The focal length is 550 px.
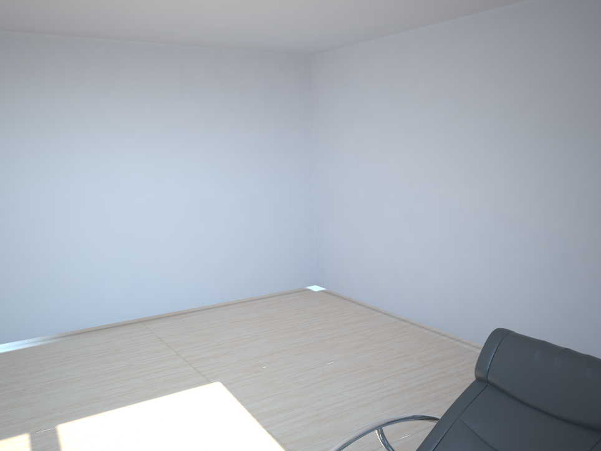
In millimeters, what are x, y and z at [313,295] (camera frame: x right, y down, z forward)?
(167, 871, 6896)

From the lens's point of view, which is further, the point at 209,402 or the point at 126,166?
the point at 126,166

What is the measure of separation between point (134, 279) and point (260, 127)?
2255mm

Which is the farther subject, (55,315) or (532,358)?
(55,315)

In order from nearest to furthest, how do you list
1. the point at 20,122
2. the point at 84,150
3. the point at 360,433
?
the point at 360,433 < the point at 20,122 < the point at 84,150

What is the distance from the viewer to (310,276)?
7159 mm

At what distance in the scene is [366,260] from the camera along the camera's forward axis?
247 inches

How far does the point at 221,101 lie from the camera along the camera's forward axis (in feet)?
20.4

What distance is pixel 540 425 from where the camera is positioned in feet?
7.69

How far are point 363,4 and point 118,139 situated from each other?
2.84 metres

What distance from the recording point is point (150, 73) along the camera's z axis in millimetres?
5756

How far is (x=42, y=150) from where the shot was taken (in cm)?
528

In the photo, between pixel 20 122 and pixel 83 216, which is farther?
pixel 83 216

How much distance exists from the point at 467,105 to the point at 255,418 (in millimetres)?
3167

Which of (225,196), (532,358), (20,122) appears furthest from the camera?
(225,196)

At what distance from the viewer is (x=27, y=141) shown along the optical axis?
520cm

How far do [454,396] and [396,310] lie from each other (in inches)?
74.0

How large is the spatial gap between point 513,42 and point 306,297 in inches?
147

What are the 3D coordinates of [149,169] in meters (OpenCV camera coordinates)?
(-1.60, -0.60, 5.86)

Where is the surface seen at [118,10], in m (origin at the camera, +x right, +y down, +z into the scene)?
(-1.43, -1.68, 4.35)

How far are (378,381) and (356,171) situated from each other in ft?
8.69

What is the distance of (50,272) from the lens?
17.9 ft

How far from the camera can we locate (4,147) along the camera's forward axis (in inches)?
201
